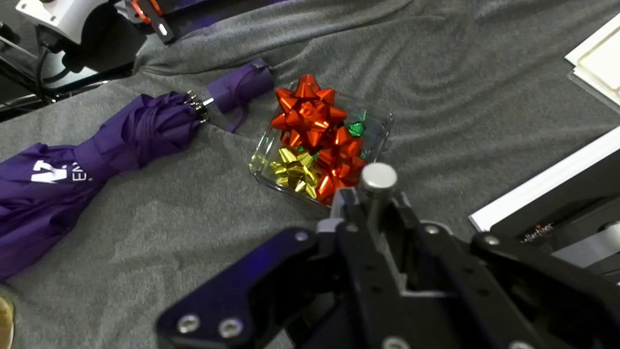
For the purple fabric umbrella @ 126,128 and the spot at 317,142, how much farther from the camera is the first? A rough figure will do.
The purple fabric umbrella @ 126,128 is farther from the camera than the spot at 317,142 by 7 centimeters.
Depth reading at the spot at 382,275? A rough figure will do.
Looking through the camera, the spot at 382,275 is about 9 centimeters away.
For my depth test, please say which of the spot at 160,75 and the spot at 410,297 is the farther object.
Of the spot at 160,75 and the spot at 410,297, the one with the larger depth is the spot at 160,75.
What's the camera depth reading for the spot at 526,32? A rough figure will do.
The spot at 526,32 appears at a camera distance of 43 centimeters.
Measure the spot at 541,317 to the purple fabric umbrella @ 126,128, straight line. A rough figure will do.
The spot at 541,317 and the purple fabric umbrella @ 126,128 sit about 40 centimeters from each other.
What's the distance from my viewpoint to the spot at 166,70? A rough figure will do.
The camera sees the spot at 166,70 at a depth of 46 centimeters.
